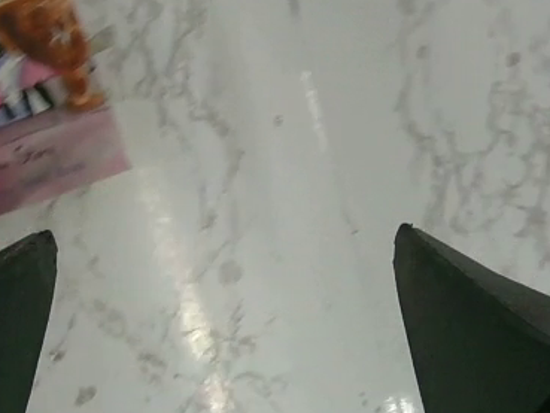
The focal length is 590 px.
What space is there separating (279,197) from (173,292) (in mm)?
77

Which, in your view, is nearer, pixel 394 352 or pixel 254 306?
pixel 254 306

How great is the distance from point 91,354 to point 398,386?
19.3 centimetres

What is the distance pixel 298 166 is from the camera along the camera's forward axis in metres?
0.327

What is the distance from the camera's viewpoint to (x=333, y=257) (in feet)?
1.123

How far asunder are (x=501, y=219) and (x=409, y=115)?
10.5 cm

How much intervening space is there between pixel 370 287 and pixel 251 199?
96 mm

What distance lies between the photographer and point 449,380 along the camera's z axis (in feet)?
0.385

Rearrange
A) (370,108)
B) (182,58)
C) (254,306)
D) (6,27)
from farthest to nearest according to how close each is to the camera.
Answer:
(370,108) → (254,306) → (182,58) → (6,27)

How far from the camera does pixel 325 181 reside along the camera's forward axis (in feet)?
1.102

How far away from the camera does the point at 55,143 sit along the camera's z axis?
246 mm

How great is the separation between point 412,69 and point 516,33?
0.096 meters

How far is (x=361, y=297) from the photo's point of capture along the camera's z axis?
354 mm

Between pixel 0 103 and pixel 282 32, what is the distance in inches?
6.03

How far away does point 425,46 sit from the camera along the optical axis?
365 millimetres

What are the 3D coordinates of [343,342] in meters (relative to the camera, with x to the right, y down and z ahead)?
(0.039, 0.079, 0.350)

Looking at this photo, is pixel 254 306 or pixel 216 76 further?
pixel 254 306

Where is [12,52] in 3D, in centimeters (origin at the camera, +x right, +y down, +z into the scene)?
(-11.1, -6.5, 23.6)

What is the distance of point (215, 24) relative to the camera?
11.69 inches

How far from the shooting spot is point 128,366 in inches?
11.37

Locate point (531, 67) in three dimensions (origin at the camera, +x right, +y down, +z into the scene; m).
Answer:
(0.176, -0.096, 0.411)

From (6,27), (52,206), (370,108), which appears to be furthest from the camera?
(370,108)

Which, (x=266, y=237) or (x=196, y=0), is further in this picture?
(x=266, y=237)
